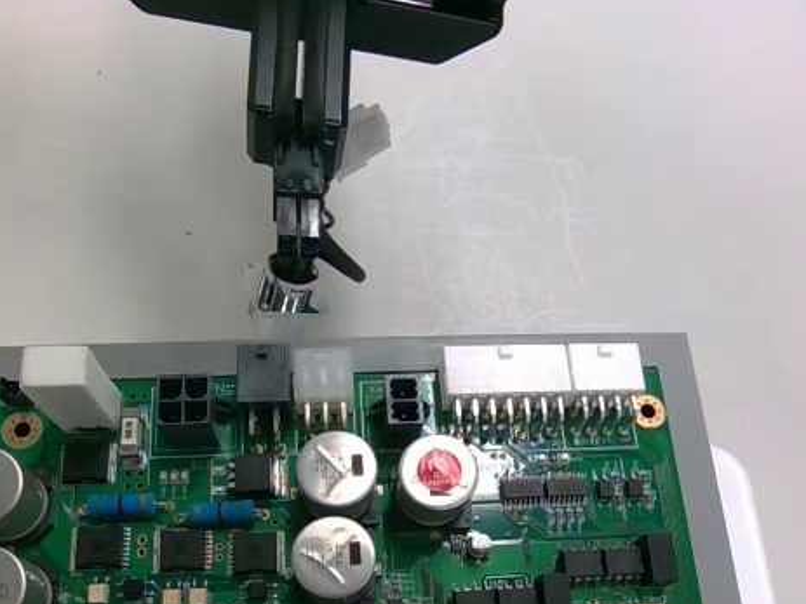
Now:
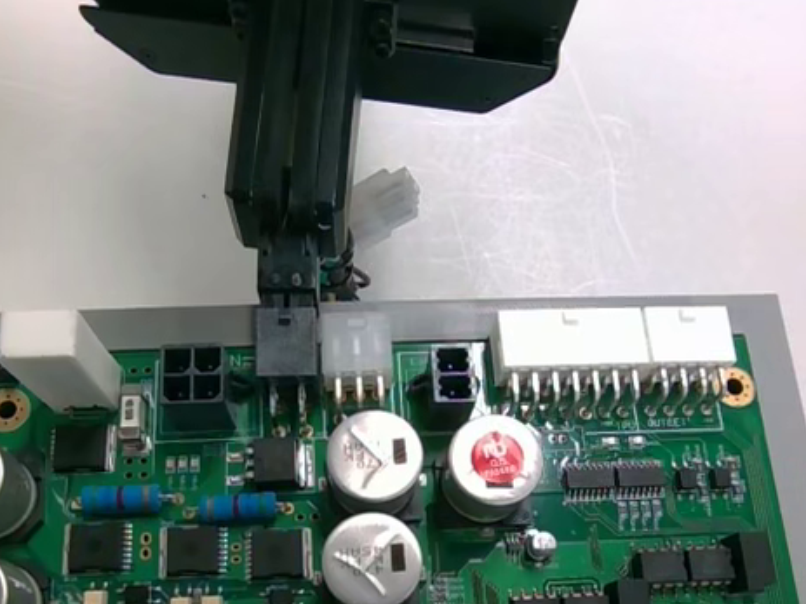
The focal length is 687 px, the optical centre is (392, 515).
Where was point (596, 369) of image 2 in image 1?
[527, 396]
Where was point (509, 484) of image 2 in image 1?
[449, 493]
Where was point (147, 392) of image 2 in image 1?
[143, 415]
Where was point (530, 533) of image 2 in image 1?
[470, 535]
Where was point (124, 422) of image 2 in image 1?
[124, 440]
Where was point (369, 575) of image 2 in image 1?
[331, 568]
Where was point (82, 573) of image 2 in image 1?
[87, 569]
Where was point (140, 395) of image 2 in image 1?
[137, 418]
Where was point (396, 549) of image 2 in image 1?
[353, 546]
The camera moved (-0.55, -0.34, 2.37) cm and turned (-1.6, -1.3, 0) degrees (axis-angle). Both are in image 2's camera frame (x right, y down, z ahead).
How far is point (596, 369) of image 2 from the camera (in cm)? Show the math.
In image 1: (527, 396)
Lens distortion: small
Corrected for the turn = (527, 396) rotated by (1.6, 1.3, 0) degrees = (544, 376)
Shift in x = 544 - 596 = -52 px
Pixels from centre = 544 - 392 = 152 px
Depth = (focal length · move right - pixels from centre · move ahead) / shift = (687 · (-0.55) - 152 · 2.37) / (-52) = (-377.85 - 360.24) / (-52) = -738.09 / (-52) = 14.2 cm
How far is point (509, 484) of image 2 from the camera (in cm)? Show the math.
In image 1: (449, 493)
Lens distortion: small
Corrected for the turn = (449, 493) rotated by (1.6, 1.3, 0) degrees = (465, 474)
Shift in x = 465 - 509 = -44 px
Pixels from centre = 465 - 392 = 73 px
Depth = (focal length · move right - pixels from centre · move ahead) / shift = (687 · (-0.55) - 73 · 2.37) / (-44) = (-377.85 - 173.01) / (-44) = -550.86 / (-44) = 12.5 cm
